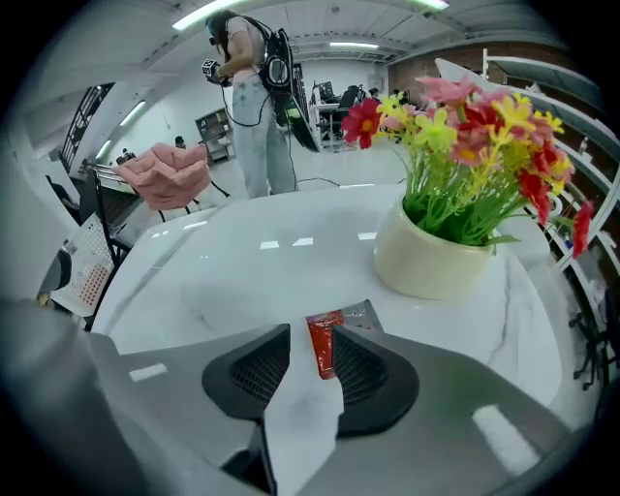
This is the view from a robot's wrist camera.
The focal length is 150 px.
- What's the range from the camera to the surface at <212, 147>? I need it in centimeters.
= 282.8
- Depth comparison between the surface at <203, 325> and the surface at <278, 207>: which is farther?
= surface at <278, 207>
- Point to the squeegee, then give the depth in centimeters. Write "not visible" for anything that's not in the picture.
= not visible
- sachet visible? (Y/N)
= Y
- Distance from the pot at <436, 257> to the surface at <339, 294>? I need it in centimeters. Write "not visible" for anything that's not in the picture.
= 10.3
